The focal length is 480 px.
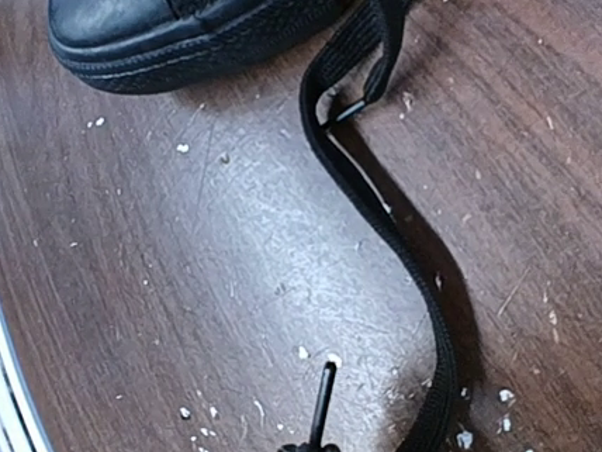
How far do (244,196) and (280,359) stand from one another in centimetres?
4.9

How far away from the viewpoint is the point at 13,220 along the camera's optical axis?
0.701 ft

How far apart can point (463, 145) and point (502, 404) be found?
0.063 metres

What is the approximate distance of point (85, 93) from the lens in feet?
0.606

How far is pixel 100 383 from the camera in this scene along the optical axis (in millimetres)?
174

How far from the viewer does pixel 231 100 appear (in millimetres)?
144

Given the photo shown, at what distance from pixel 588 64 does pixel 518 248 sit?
0.154 feet

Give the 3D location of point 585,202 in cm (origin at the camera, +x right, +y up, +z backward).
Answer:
(6.4, 0.5, -9.4)

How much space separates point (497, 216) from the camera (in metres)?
0.105

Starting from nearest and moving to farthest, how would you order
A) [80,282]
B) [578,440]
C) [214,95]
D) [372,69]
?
[578,440] → [372,69] → [214,95] → [80,282]

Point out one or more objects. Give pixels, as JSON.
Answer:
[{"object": "black lace", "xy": [443, 354]}]

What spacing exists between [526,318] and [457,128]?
0.048m

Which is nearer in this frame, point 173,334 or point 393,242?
point 393,242

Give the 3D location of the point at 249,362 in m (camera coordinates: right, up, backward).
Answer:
(-0.015, -0.041, -0.138)

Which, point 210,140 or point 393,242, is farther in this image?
point 210,140

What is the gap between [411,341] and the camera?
0.374 ft

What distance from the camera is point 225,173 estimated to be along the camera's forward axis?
0.471 feet

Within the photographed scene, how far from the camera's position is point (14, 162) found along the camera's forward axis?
0.215 metres
